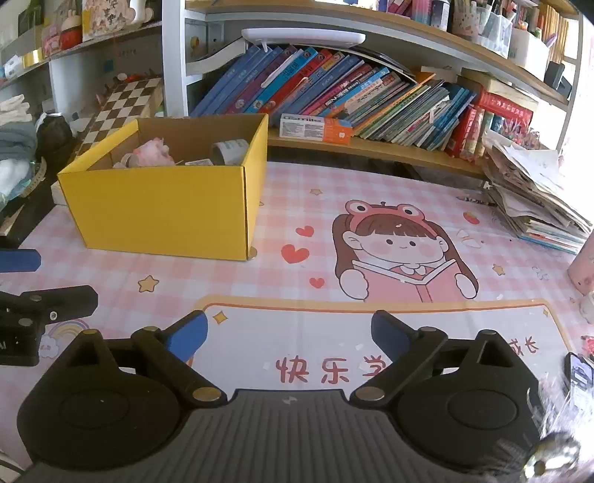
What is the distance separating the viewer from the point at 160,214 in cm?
27.8

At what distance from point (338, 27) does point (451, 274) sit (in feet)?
2.00

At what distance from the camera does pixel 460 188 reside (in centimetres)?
53.7

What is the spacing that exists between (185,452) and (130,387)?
0.02 meters

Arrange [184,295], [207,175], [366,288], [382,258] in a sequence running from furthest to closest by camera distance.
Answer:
[382,258], [366,288], [184,295], [207,175]

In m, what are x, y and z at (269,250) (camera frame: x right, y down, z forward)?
(-0.023, 0.004, 0.342)

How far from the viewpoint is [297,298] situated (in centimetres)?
28.9

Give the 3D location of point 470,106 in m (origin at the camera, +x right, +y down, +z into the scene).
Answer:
(0.434, -0.336, 0.492)

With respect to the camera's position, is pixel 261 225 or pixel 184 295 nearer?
pixel 184 295

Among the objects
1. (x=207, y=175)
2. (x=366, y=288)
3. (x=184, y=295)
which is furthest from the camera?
(x=366, y=288)

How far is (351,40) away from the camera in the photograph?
1.219 ft

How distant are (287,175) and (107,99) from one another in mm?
466

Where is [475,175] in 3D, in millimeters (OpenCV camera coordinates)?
(450, -173, 537)

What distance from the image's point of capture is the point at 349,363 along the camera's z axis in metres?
0.23

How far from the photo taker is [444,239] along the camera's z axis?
389mm

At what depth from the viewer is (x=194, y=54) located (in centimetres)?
53.2

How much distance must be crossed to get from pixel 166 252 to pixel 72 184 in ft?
0.49

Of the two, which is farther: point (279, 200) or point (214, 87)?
point (214, 87)

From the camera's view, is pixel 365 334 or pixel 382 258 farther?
pixel 382 258

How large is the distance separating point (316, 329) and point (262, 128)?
27.0 centimetres

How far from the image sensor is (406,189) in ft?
1.64

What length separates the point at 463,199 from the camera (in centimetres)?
49.7

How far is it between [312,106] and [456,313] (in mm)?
486
